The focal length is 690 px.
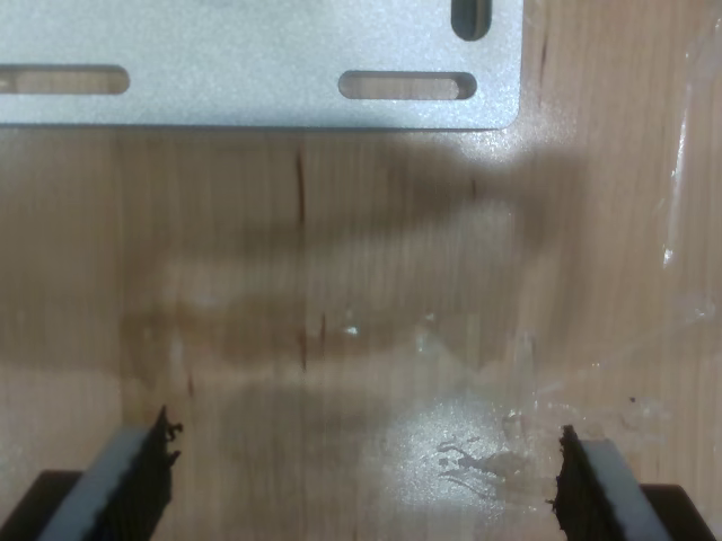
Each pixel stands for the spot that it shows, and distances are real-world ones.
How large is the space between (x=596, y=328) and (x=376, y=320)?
5.7 centimetres

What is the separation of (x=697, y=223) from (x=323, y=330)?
0.098 metres

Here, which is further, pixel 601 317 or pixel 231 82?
pixel 601 317

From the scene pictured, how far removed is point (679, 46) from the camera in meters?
0.166

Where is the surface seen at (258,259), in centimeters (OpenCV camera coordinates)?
(-2.7, -0.2, 16.6)

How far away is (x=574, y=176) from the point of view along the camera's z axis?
170mm

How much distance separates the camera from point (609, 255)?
174mm

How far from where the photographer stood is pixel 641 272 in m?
0.176

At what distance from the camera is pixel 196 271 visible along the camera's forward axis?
16.5 centimetres

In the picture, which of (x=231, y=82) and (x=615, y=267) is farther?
(x=615, y=267)

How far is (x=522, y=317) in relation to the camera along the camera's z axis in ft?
0.574

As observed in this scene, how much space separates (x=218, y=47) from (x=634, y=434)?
142 millimetres

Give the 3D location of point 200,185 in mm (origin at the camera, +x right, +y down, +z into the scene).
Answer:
(-40, -19, 162)

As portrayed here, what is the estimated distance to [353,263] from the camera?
168 mm

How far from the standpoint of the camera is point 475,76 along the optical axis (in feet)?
0.518

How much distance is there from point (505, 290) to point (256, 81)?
0.257 feet

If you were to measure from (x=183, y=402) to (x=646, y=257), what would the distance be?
0.399ft

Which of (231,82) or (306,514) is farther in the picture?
(306,514)

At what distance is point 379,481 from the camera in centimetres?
17.9

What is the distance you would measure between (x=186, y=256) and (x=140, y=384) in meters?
0.034

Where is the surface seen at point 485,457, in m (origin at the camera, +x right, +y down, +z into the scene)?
(0.030, 0.049, 0.180)
